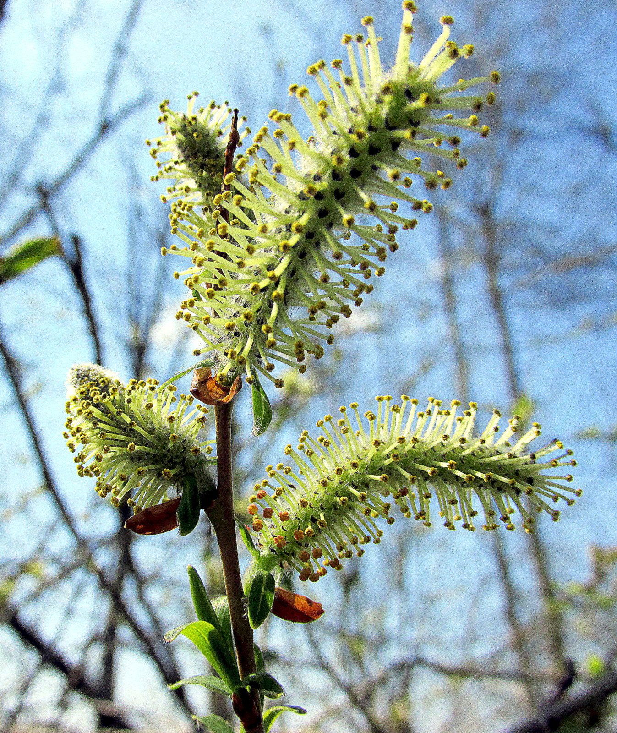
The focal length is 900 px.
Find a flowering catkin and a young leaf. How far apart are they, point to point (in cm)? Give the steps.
Flowering catkin: at (404, 477), depth ≈ 11.5 cm
Young leaf: at (202, 600), depth ≈ 10.9 cm
Gap across the image ≈ 2.9 cm
Depth gap = 11.5 − 10.9 = 0.6 cm
Distance = √(gap across the image² + depth gap²) = √(2.9² + 0.6²) = 3.0 cm
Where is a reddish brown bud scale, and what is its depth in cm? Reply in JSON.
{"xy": [155, 519], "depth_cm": 10.9}
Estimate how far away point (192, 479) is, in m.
0.110
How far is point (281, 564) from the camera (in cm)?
11.2
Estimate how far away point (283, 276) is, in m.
0.104
